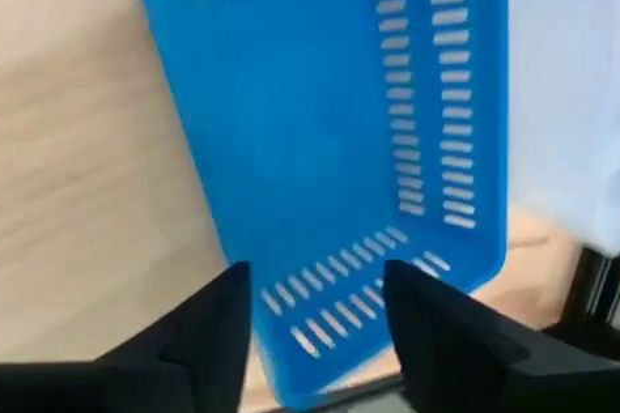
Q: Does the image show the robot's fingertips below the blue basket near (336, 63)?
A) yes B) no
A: A) yes
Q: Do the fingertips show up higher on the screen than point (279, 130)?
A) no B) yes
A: A) no
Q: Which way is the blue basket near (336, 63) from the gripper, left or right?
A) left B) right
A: B) right
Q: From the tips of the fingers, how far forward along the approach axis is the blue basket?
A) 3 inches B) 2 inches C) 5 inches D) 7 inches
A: A) 3 inches
